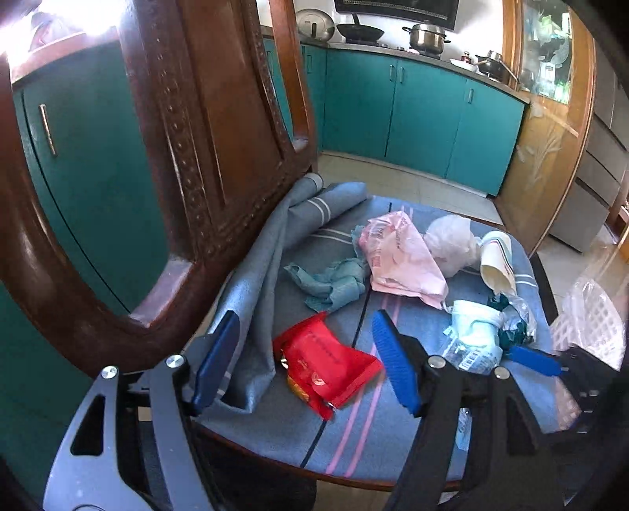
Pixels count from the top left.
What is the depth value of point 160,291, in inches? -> 6.0in.
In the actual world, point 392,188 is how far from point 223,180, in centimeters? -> 128.7cm.
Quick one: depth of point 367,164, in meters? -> 1.500m.
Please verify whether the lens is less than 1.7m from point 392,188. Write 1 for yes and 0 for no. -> 1
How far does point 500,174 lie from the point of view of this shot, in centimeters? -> 113.4cm.
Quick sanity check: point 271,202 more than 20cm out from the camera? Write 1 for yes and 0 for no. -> 1
